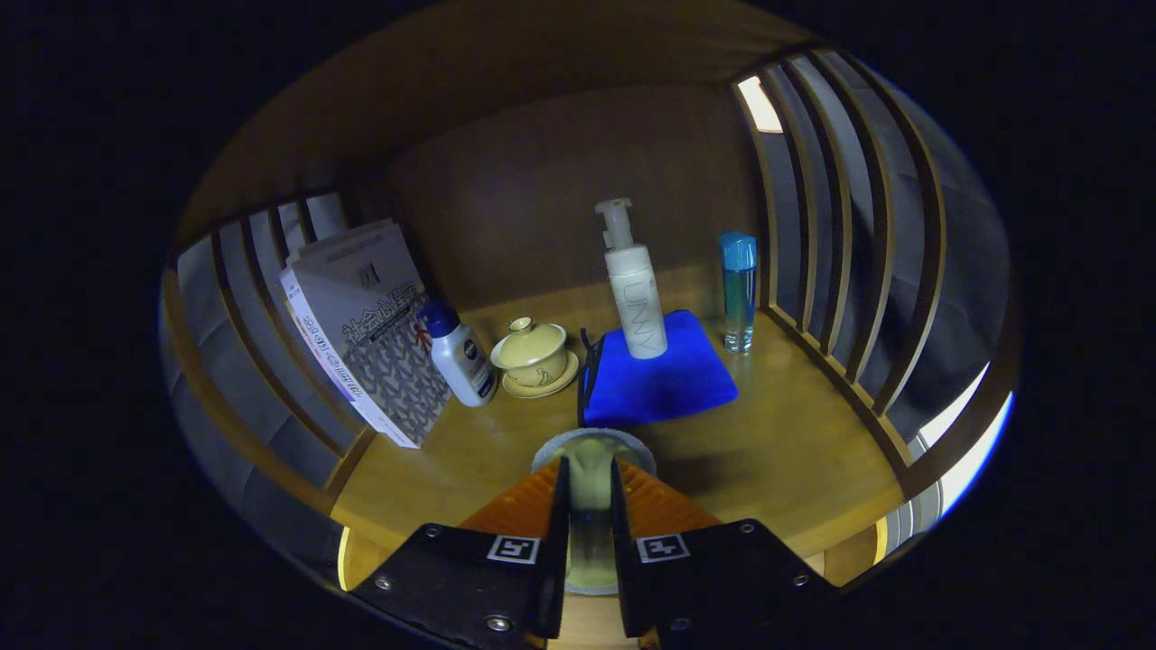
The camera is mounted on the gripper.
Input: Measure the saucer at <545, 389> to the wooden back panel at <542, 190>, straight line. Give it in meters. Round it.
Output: I'd say 0.25 meters.
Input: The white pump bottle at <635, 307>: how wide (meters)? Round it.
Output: Just about 0.04 meters.
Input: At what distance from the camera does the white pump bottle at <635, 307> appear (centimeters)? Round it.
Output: 28 centimeters or so.
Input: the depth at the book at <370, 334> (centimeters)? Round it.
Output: Depth: 23 centimeters.
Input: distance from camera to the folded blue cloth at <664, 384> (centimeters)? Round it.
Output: About 26 centimeters.
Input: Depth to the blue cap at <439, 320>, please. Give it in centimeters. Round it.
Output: Approximately 26 centimeters.
